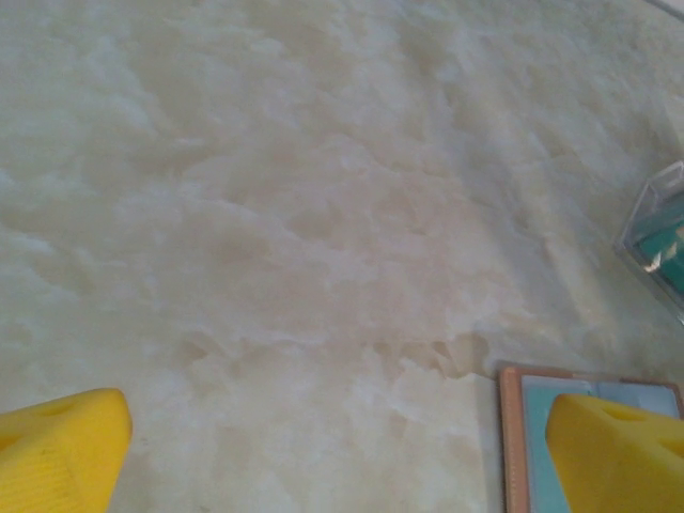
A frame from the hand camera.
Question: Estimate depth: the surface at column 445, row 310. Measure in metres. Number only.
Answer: 0.246

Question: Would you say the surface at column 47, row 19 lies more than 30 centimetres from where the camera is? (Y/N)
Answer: N.

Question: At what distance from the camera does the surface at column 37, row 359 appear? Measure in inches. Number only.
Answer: 6.6

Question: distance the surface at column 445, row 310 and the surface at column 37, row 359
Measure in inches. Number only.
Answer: 7.9

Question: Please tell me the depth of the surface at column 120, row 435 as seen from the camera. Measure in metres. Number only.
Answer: 0.091

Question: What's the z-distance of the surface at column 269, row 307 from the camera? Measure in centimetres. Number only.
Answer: 20.9

